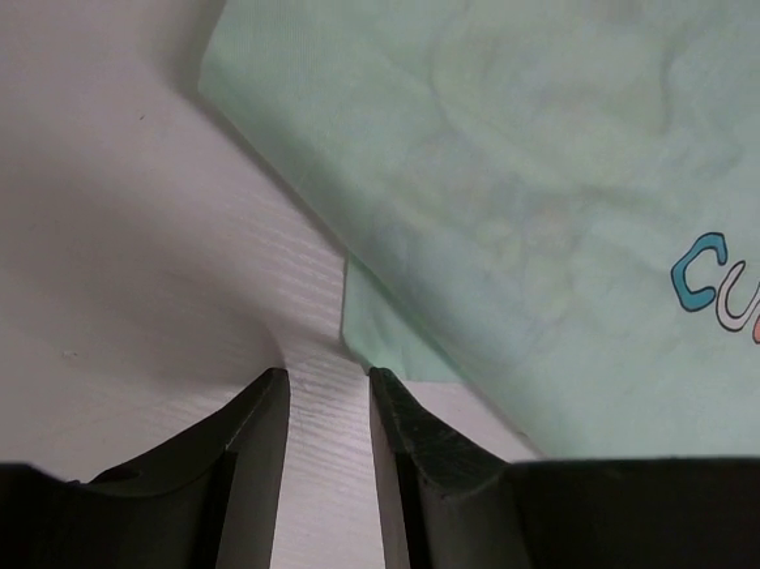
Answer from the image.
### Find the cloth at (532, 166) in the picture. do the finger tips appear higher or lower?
lower

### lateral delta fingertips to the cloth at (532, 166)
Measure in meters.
right 0.057 meters

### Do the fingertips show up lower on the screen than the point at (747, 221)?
yes

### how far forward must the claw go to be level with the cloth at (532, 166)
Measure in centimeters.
3.9 centimeters

